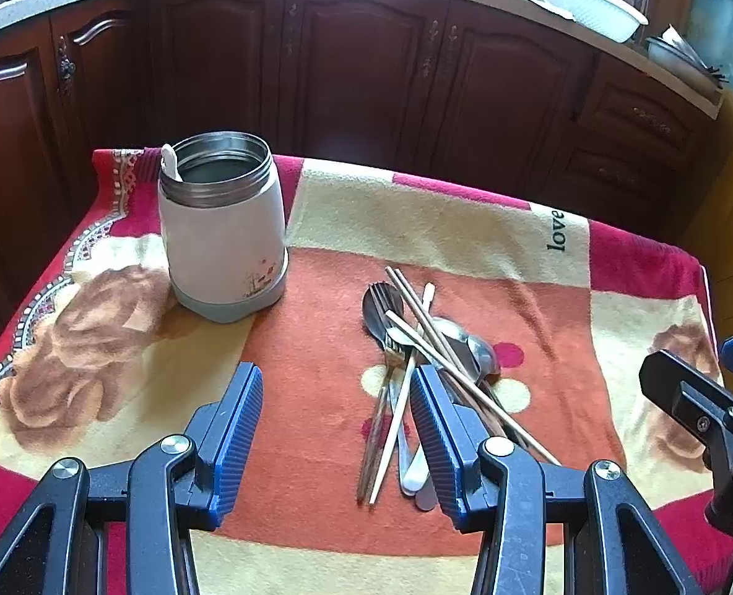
[INFO] the white spoon handle at 171,162 depth value: 21.4 centimetres
[INFO] viewer distance to the table at 464,226: 38.4 centimetres
[INFO] point 246,120 distance from viewpoint: 99.6 centimetres
[INFO] less depth (point 195,514 vs point 176,326): point 195,514
[INFO] the white spoon handle at 171,162 → the table at 464,226 length: 28.5 centimetres
[INFO] point 86,149 range from camera: 70.7 centimetres
[INFO] closer one (point 457,508, point 551,451): point 457,508
[INFO] point 313,474 camera depth: 23.4 centimetres
